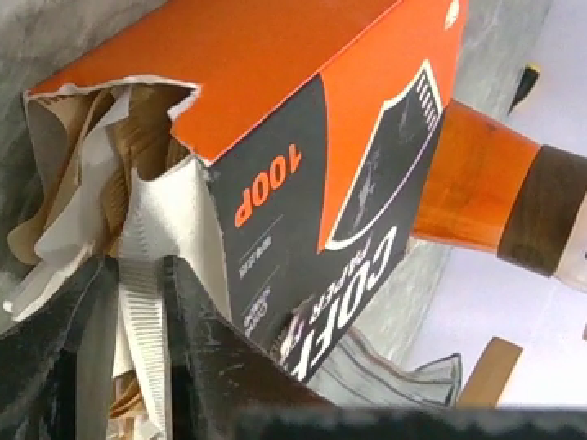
> Give me the range from the camera to point (461,285).
1. 35.1 in 2. 18.7 in 3. 66.0 in
1
> What distance is point (43,434) from the camera at?
1. 1.4 in 2. 2.6 in
2
> Tell me whether point (393,120) is closer to the camera than point (466,318).
1. No 2. Yes
2
> What's the distance to point (213,195) from the camera position?
1. 2.3 in 2. 5.2 in
2
> Given 4 in, is point (20,36) nearer the camera than that?
1. No 2. Yes
1
> Tell me if point (56,265) is nearer to the camera than 12 in.
1. Yes 2. No
1
